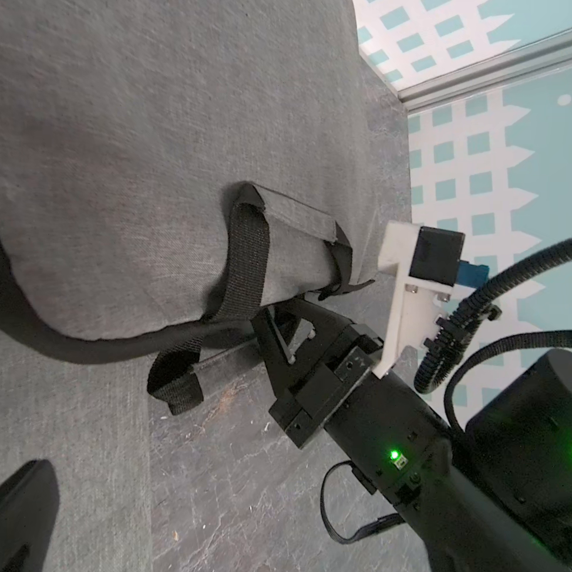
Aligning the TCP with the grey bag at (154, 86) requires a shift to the left.
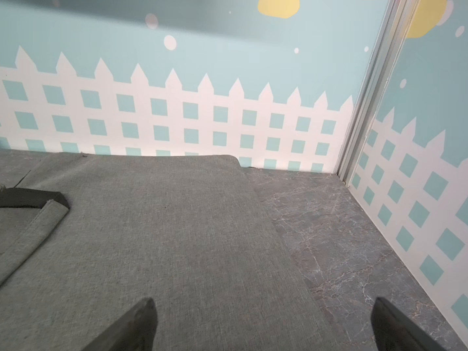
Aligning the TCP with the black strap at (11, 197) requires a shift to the left.
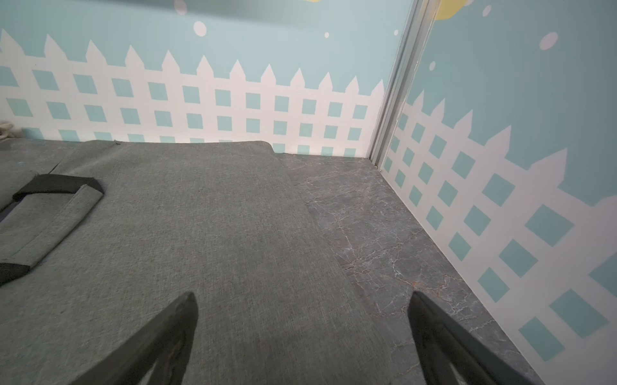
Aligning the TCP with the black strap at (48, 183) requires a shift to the left.
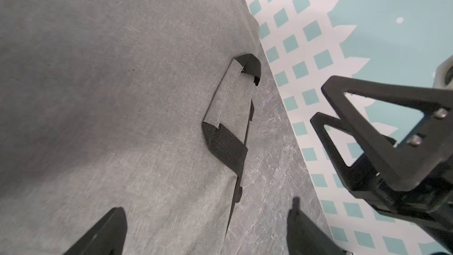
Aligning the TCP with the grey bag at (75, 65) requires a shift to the left.
